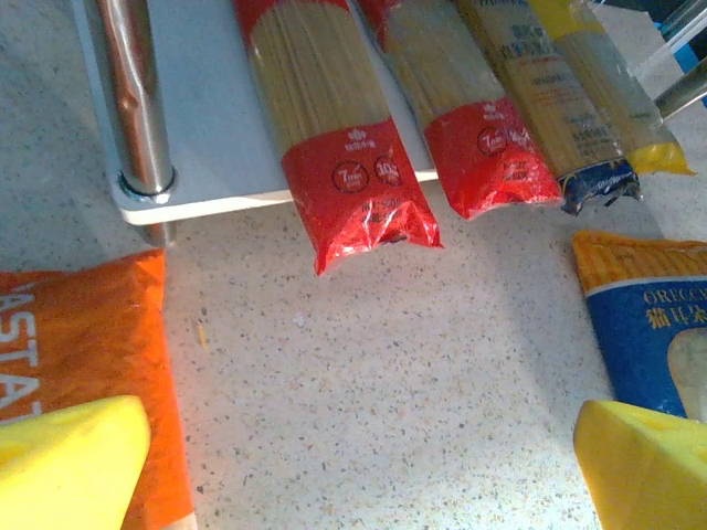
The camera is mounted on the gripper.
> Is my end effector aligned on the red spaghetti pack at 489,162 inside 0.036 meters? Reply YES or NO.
NO
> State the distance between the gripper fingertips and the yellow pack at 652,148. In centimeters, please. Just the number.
38.4
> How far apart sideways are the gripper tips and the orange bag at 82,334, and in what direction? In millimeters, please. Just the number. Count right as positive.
-138
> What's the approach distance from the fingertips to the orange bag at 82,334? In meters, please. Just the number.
0.103
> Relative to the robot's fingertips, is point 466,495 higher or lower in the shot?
lower
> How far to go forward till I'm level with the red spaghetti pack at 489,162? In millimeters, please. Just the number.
217
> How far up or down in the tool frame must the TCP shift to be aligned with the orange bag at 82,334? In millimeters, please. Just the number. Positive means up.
-54
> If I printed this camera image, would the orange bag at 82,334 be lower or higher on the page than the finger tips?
higher
